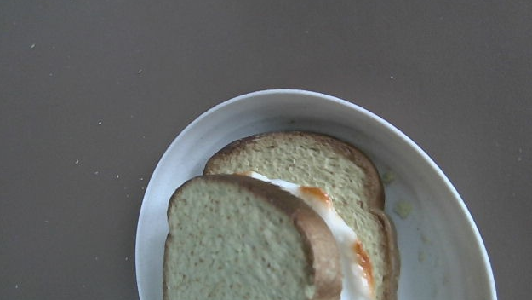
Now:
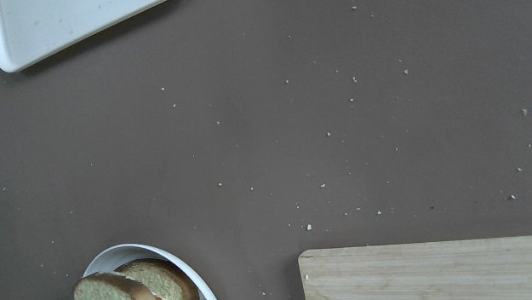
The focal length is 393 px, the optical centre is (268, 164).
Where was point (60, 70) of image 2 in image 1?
out of view
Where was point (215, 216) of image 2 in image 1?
[444, 41]
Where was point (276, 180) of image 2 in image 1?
out of view
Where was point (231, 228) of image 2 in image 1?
[482, 61]
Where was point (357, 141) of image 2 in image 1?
out of view
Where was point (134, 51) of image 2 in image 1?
out of view
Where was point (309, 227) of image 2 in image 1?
out of view
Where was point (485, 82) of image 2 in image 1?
out of view
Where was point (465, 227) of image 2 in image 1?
out of view
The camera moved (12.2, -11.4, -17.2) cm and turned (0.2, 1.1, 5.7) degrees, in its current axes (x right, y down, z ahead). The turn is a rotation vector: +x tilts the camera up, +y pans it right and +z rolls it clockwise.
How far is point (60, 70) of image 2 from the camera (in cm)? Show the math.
In image 1: out of view, so can't triangulate
Depth by eye ≈ 43.7 cm
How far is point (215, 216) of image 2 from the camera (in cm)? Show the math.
In image 1: (444, 41)
Lens distortion: small
Corrected for the turn = (444, 41) rotated by (-0.2, -1.1, -5.7) degrees = (422, 27)
Parallax in x = 422 - 215 = 207 px
Pixels from centre = 422 - 268 = 154 px
Depth = (focal length * move right - pixels from centre * move ahead) / parallax = (393 * 12.2 - 154 * (-17.2)) / 207 = (4794.6 - (-2648.8)) / 207 = 7443.4 / 207 = 36.0 cm
